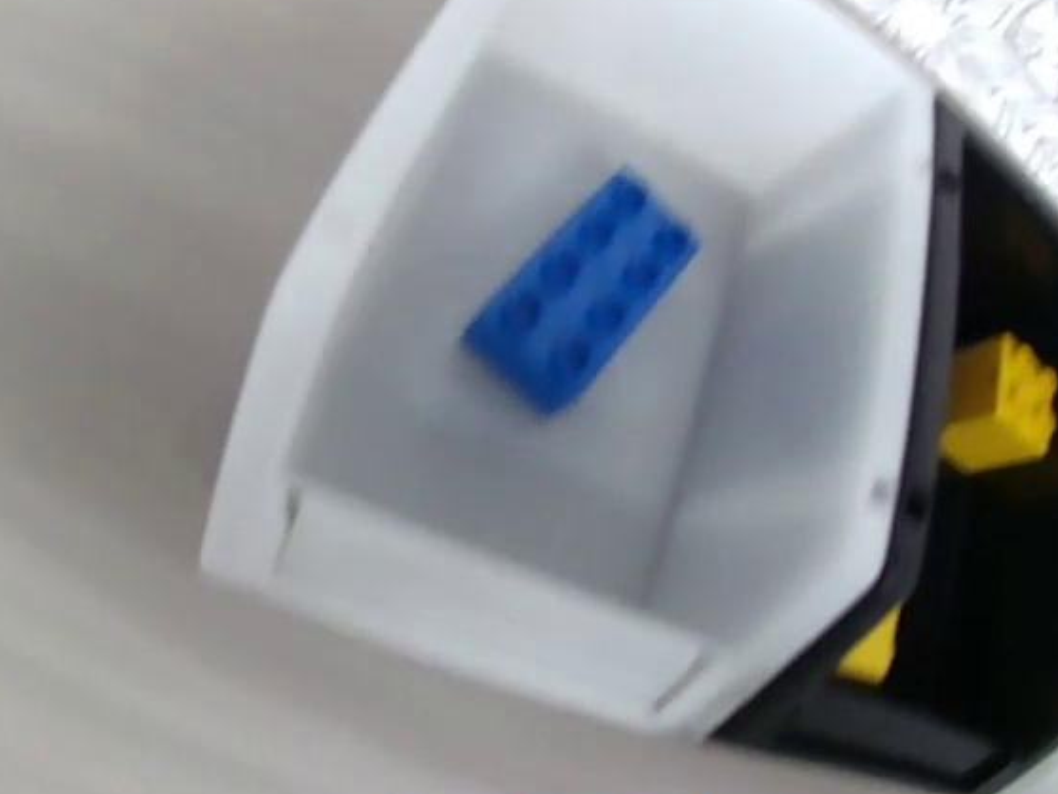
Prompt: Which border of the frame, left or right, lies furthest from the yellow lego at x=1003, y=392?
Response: Left

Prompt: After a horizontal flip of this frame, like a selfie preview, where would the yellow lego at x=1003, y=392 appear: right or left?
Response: Left

